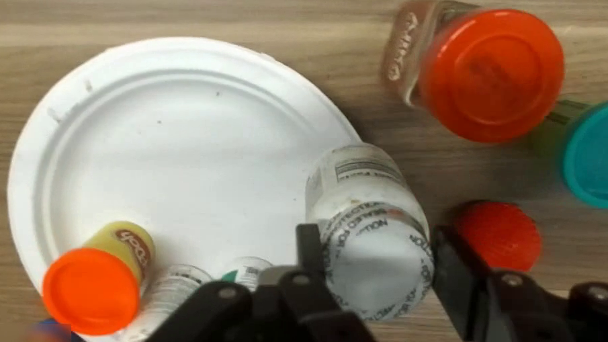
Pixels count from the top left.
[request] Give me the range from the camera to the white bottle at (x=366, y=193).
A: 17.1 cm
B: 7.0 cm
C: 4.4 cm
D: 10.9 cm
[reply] A
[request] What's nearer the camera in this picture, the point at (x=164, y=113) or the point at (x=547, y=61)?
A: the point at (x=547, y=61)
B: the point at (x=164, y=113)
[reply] A
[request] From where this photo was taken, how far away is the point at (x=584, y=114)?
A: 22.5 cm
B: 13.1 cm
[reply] A
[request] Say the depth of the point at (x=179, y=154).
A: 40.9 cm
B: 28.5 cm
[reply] B
